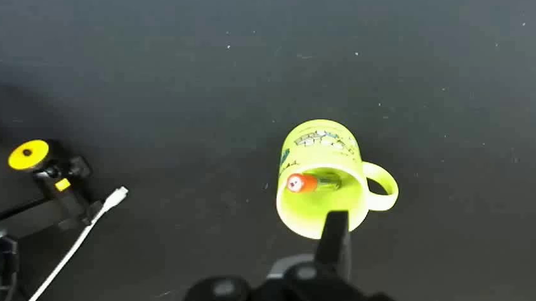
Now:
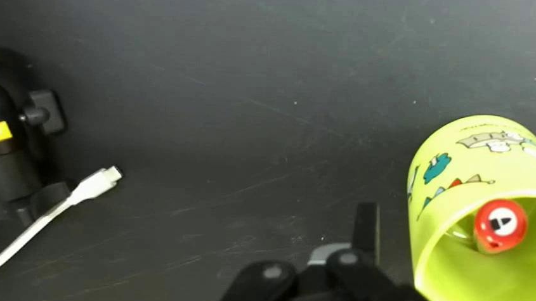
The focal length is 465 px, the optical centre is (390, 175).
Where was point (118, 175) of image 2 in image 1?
[126, 190]
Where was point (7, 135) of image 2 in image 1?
[68, 184]
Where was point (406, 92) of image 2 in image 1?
[268, 117]
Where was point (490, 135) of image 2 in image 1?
[308, 135]
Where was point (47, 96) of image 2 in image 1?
[79, 159]
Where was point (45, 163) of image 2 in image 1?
[87, 194]
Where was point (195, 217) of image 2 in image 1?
[173, 203]
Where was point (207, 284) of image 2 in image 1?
[190, 238]
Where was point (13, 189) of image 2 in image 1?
[76, 210]
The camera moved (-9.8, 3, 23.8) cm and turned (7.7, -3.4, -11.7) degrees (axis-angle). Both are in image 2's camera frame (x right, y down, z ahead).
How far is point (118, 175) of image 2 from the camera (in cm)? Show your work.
Match in image 1: (126, 190)
Lens distortion: small
With the camera's turn undone = (126, 190) rotated by (-7.7, 3.4, 11.7) degrees = (156, 201)
Shift in x = 156 - 118 = 38 px
Pixels from centre = 156 - 390 = -234 px
Depth = (focal length · move right - pixels from centre · move ahead) / shift = (465 · (-9.8) - (-234) · 23.8) / 38 = (-4557 - (-5569.2)) / 38 = 1012.2 / 38 = 26.6 cm
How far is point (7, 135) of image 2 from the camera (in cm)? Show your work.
Match in image 1: (68, 184)
Lens distortion: small
With the camera's turn undone = (68, 184) rotated by (-7.7, 3.4, 11.7) degrees = (105, 184)
Shift in x = 105 - 7 = 98 px
Pixels from centre = 105 - 390 = -285 px
Depth = (focal length · move right - pixels from centre · move ahead) / shift = (465 · (-9.8) - (-285) · 23.8) / 98 = (-4557 - (-6783)) / 98 = 2226 / 98 = 22.7 cm
